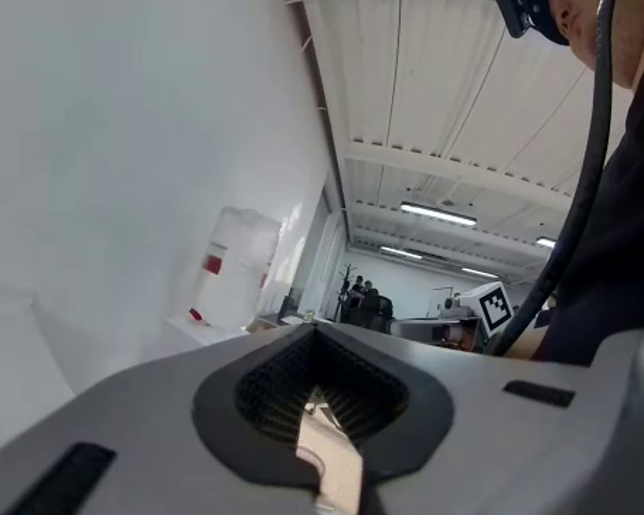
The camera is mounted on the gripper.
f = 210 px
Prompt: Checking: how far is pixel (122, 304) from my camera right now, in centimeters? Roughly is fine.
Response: 63 centimeters

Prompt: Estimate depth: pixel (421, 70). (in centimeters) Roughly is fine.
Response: 124 centimeters

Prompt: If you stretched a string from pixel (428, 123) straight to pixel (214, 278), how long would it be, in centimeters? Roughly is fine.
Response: 231 centimeters

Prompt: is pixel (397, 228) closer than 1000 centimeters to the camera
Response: yes

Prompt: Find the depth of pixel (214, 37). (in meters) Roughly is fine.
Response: 0.55 meters

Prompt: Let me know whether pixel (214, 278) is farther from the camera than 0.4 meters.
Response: yes

